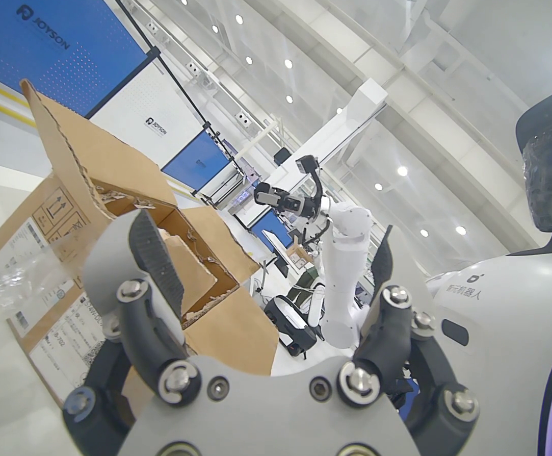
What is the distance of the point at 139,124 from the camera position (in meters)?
2.561

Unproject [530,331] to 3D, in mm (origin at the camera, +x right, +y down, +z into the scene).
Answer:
(271, 111, 246)

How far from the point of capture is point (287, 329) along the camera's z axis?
9.480ft

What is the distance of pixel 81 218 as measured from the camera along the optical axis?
0.837 ft

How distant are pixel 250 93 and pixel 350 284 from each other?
7.917 m

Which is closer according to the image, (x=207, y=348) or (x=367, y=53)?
(x=207, y=348)

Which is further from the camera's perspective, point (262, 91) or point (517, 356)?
point (262, 91)

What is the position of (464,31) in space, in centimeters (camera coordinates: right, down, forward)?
(297.9, -310.2, 350.2)

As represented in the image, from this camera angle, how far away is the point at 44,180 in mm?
267

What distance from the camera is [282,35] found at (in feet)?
17.524

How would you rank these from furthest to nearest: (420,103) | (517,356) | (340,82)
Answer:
(340,82) → (420,103) → (517,356)

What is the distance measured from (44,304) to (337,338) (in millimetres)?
592

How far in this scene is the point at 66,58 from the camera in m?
1.659

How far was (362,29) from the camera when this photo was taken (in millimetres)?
4470

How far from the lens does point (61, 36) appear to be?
1526 millimetres

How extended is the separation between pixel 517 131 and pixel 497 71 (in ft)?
16.426

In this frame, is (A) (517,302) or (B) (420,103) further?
(B) (420,103)

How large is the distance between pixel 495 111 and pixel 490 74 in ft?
2.263

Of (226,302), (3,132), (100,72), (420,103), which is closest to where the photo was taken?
(226,302)

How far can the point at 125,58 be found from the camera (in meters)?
1.963

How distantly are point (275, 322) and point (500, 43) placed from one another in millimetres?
5175

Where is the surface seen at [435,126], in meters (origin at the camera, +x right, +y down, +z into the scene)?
(2.951, -1.871, 4.409)

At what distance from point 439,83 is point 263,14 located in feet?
13.886
